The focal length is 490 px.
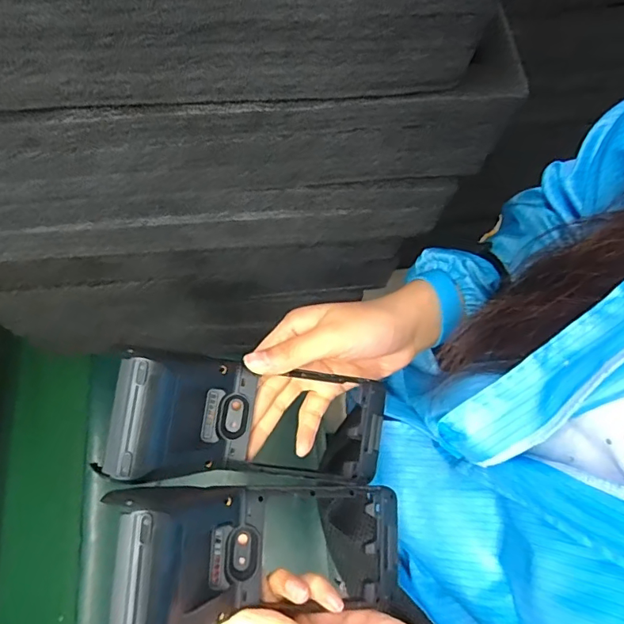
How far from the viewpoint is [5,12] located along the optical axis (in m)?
0.21

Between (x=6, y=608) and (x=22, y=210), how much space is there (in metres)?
0.60

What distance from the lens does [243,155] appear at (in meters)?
0.32

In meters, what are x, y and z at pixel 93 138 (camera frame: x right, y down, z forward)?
(-0.130, -0.103, 0.282)

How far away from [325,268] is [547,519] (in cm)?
29.1

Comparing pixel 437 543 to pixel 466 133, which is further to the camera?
pixel 437 543

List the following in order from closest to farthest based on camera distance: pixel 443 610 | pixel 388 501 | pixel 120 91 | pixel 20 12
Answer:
pixel 20 12 → pixel 120 91 → pixel 388 501 → pixel 443 610

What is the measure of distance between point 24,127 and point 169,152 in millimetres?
81

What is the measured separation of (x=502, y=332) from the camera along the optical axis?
0.30 m

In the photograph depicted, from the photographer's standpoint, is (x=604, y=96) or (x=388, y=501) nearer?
(x=388, y=501)

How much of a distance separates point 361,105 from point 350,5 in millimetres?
66

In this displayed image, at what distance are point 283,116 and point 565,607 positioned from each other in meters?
0.30

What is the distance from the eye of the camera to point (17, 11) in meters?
0.21

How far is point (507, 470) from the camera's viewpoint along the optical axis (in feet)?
0.99

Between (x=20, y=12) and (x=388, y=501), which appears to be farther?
(x=388, y=501)

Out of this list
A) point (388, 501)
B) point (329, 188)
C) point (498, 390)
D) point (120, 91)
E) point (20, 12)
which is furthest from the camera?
point (329, 188)

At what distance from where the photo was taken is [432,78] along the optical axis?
0.28m

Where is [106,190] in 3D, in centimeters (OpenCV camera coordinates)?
(-14.1, -8.3, 32.7)

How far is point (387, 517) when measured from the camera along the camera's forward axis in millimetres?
325

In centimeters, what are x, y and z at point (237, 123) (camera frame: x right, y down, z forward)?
(-4.5, -11.3, 28.7)

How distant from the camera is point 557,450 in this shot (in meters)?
0.29

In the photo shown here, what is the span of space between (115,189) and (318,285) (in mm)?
271

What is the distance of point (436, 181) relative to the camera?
369 mm
